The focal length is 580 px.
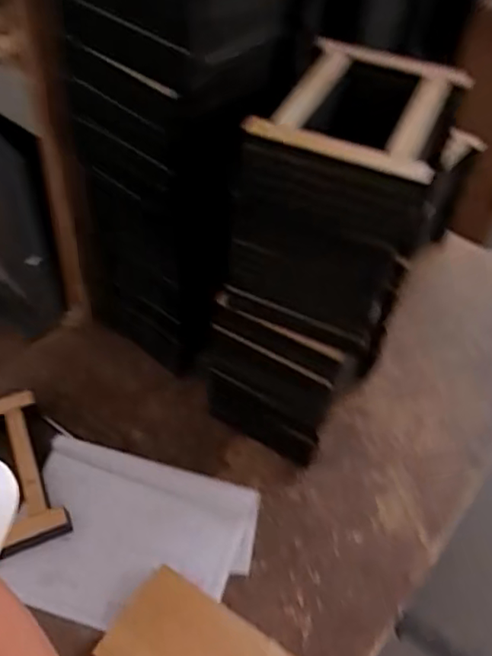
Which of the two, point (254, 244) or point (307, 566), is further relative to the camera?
point (307, 566)

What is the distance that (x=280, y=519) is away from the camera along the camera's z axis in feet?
2.72

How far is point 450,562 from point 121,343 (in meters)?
1.44

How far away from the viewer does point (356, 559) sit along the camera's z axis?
0.79 meters

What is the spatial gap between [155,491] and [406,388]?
1.597 ft

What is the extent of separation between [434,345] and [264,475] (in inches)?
16.98

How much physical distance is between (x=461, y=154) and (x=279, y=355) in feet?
2.10

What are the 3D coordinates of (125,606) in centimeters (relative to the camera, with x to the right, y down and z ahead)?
(-15.0, 34.6, 69.7)

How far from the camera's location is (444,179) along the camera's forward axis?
1.20 metres

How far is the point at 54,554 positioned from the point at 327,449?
0.47 meters

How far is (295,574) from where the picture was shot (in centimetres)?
77.3

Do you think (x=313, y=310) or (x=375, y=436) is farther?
(x=375, y=436)

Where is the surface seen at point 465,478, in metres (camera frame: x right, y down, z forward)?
(0.331, 0.229, 0.862)

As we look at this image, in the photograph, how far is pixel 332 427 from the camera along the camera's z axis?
100.9 centimetres

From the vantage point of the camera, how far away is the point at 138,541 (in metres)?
0.79

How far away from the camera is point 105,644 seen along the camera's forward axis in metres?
0.67

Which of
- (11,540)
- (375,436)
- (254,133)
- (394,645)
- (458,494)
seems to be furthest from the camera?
(394,645)

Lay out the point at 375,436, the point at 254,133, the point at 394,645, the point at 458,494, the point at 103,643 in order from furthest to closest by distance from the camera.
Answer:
the point at 394,645
the point at 375,436
the point at 458,494
the point at 103,643
the point at 254,133

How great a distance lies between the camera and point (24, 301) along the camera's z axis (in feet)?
7.51

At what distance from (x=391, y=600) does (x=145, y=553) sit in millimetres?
340

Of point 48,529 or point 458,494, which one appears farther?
point 458,494

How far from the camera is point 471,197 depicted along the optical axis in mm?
2030

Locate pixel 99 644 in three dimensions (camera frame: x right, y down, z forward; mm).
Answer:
(-176, 380, 670)
